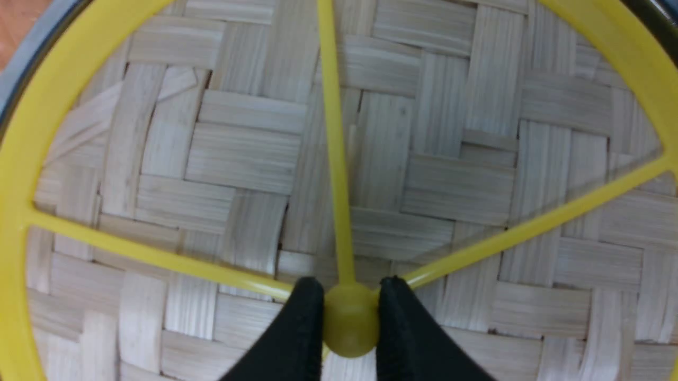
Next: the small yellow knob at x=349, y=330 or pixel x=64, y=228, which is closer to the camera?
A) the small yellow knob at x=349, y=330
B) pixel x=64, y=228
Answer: A)
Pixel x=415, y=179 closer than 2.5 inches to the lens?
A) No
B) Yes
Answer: A)
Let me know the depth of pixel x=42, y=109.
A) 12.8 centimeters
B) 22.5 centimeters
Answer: A)
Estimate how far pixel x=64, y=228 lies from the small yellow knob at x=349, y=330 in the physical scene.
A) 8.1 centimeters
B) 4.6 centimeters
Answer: A)
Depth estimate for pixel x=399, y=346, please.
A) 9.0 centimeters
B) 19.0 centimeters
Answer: A)
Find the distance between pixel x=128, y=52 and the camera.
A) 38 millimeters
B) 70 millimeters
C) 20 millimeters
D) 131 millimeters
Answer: D)
